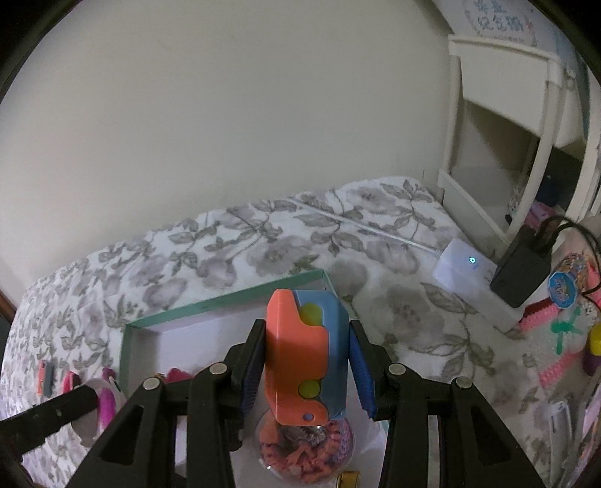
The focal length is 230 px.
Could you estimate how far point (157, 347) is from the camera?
0.20 metres

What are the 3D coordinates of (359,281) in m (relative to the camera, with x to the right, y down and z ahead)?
(0.057, 0.017, 0.235)

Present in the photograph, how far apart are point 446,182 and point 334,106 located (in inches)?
9.87

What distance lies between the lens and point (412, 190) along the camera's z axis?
13.05 inches

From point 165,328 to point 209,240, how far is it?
14.2 cm

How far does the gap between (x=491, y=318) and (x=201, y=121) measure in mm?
446

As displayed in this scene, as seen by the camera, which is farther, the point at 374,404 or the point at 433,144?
the point at 433,144

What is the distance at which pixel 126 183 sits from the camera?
0.30 metres

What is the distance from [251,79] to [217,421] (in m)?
0.36

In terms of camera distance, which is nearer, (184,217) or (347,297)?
(347,297)

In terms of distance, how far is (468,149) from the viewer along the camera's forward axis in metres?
0.34

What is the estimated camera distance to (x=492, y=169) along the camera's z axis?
1.204ft

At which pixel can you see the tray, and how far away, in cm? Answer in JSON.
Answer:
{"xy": [225, 300], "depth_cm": 21.2}

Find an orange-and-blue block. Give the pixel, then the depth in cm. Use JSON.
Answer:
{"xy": [304, 357], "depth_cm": 9.9}

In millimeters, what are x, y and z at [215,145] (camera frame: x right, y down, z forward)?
(-135, -182, 300)

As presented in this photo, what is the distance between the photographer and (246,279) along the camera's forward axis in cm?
25.5

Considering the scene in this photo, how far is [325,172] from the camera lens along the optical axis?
1.161 ft

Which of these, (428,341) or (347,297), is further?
(347,297)

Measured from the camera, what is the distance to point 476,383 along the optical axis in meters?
0.14
